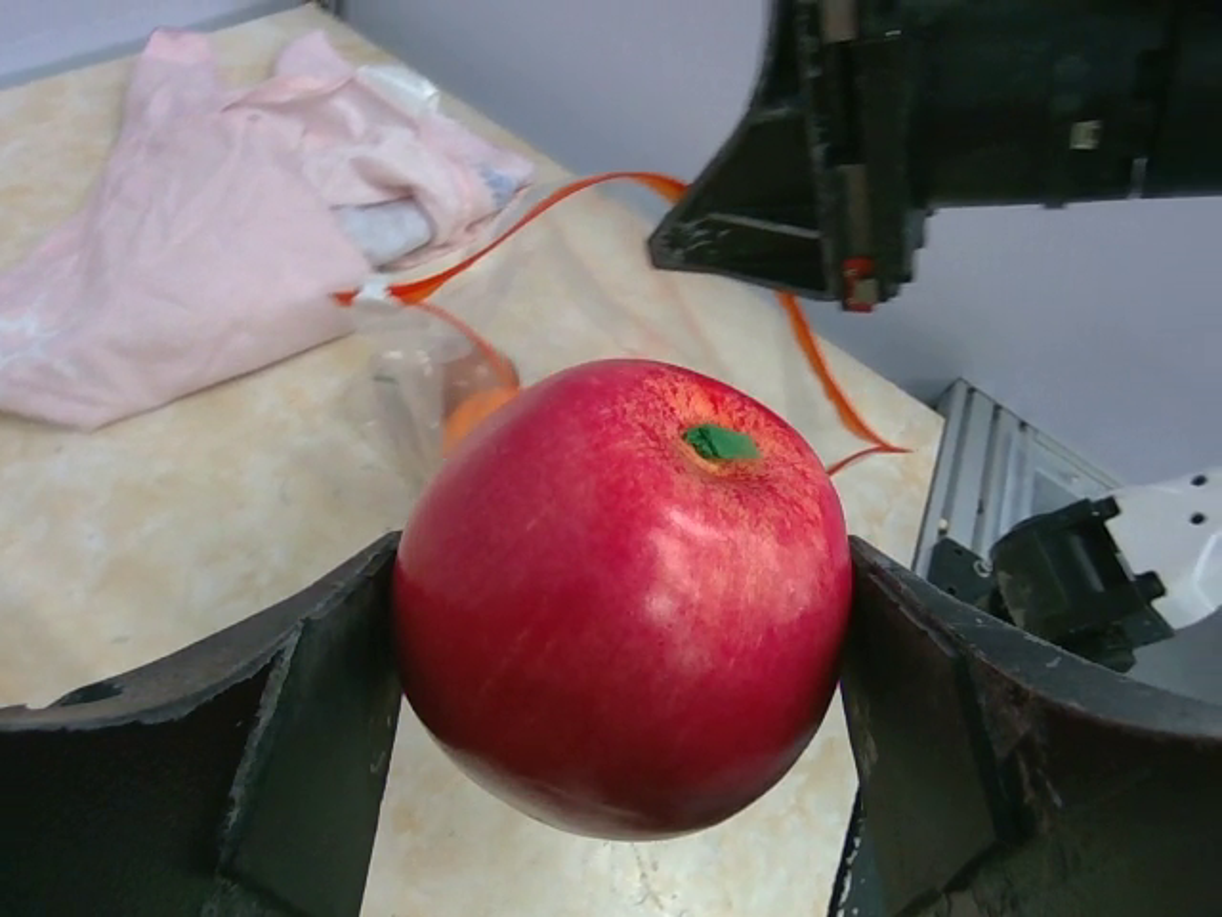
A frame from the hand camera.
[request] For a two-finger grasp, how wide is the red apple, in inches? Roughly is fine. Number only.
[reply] 3
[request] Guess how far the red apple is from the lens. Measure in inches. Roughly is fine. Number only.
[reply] 4
